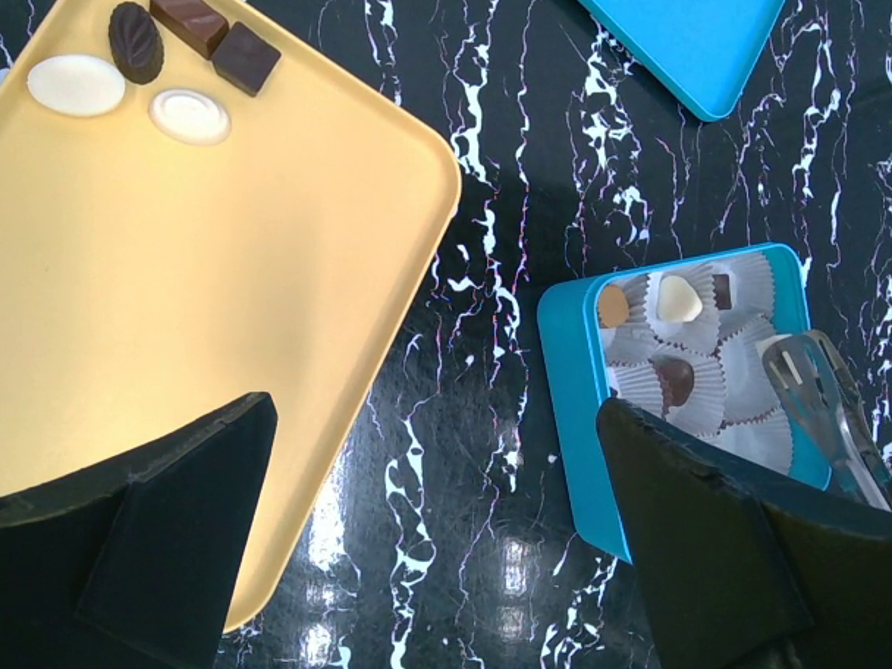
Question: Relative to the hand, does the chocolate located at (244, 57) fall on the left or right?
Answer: Confirmed: left.

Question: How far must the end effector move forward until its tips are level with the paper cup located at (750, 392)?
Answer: Something like 15.9 centimetres.

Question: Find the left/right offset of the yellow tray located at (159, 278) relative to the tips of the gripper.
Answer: My estimate is 14.6 centimetres left.

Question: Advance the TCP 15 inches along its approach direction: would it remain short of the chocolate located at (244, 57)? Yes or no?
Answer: no

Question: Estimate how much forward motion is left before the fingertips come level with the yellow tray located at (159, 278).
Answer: The yellow tray located at (159, 278) is 13.1 centimetres ahead.

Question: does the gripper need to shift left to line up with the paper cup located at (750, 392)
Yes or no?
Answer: no

